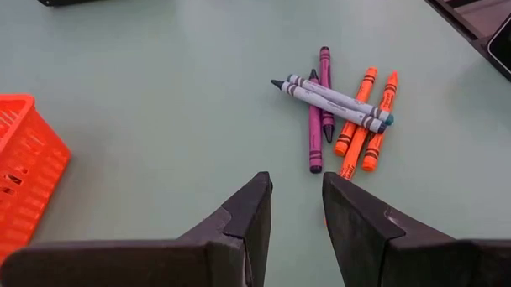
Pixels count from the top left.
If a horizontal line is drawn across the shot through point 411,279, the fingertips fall above it.
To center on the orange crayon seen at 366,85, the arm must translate right.
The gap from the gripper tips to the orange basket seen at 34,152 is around 18 cm.
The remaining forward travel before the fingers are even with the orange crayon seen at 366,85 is 11 cm.
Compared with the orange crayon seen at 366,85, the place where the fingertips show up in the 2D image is lower.
